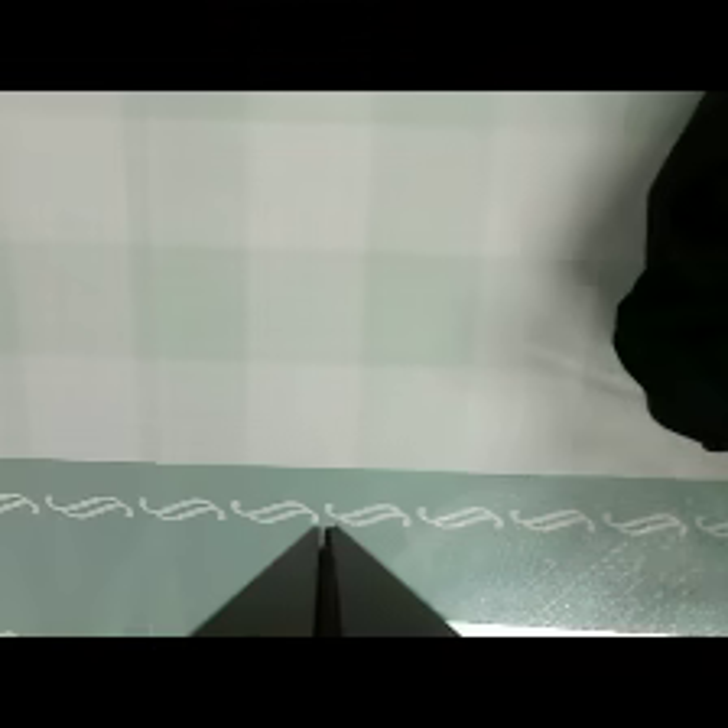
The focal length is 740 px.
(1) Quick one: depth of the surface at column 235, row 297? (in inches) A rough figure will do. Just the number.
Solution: 11
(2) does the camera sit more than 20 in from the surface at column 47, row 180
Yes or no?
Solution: no
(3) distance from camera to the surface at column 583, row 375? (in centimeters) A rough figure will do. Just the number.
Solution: 28
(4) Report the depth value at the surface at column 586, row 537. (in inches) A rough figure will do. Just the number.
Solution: 12
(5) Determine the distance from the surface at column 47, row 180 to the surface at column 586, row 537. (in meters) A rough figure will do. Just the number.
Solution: 0.25
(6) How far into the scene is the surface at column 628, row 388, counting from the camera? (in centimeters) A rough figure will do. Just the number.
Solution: 28
